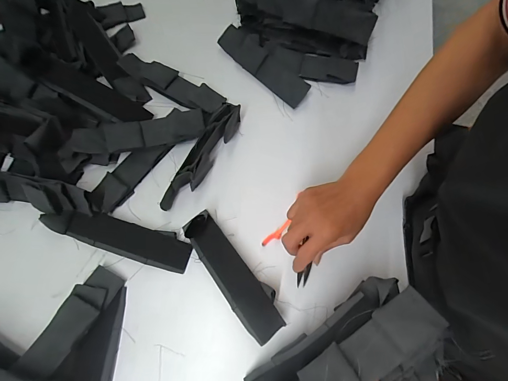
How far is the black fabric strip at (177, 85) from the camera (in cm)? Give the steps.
Edge pixels: (119, 59), (219, 107)
Real size ≈ 19.6 cm
Size in the image = √((219 − 119)² + (107 − 59)²) = 111 px
Focal length ≈ 290 px
Depth = focal length × real size / size in the image = 290 × 19.6 / 111 = 51.2 cm
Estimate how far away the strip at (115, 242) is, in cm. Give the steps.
Edge pixels: (40, 215), (189, 257)
Real size ≈ 22.4 cm
Size in the image = √((189 − 40)² + (257 − 215)²) = 155 px
Depth = focal length × real size / size in the image = 290 × 22.4 / 155 = 41.9 cm
